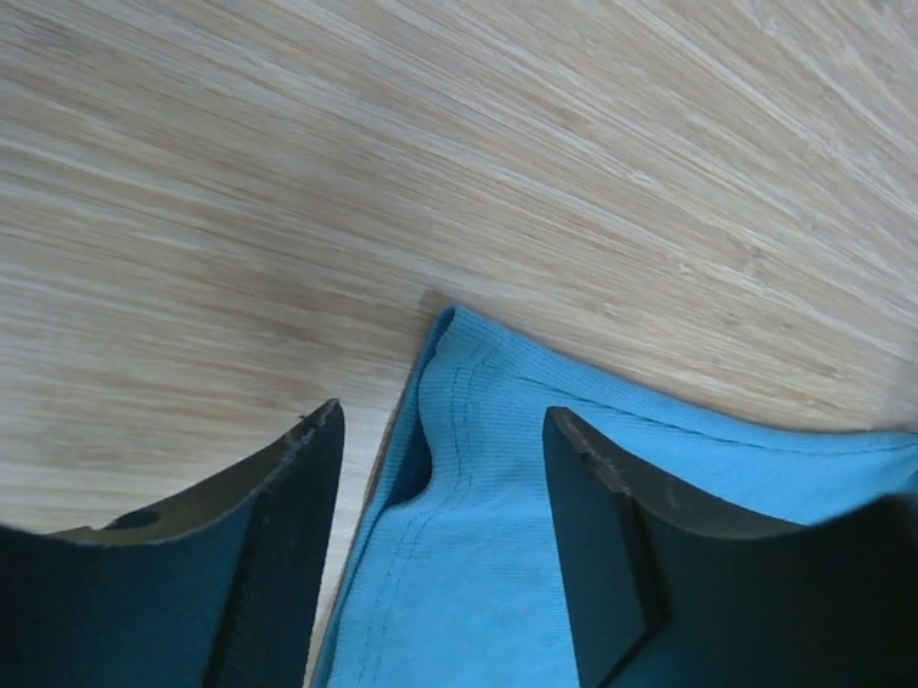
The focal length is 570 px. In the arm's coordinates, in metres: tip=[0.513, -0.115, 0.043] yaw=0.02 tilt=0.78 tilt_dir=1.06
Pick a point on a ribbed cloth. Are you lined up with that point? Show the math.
Ribbed cloth: at (451, 601)
Where the gripper would land if lowered straight down: (416, 394)
Error right in the image ~ 0.015 m
Error up in the image ~ -0.083 m
Image right, in the arm's axes = (cos(yaw), sin(yaw)) = (cos(0.02), sin(0.02)) = (1.000, 0.020)
Image up, in the arm's axes = (-sin(yaw), cos(yaw)) = (-0.020, 1.000)
Move = error right * image right + error up * image up = 0.015 * (1.000, 0.020) + (-0.083) * (-0.020, 1.000) = (0.017, -0.083) m
New position = tip + move = (0.513, -0.115) + (0.017, -0.083) = (0.530, -0.198) m
Length of the move = sqrt(0.017**2 + (-0.083)**2) = 0.085 m
Lined up (within 0.02 m)? 0.085 >= 0.02, so no
